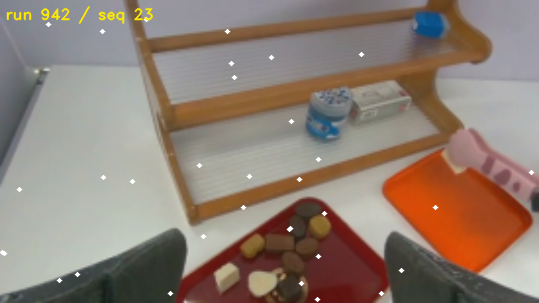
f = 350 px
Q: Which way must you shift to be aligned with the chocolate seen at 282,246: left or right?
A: left
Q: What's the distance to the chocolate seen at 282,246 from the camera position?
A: about 17.5 in
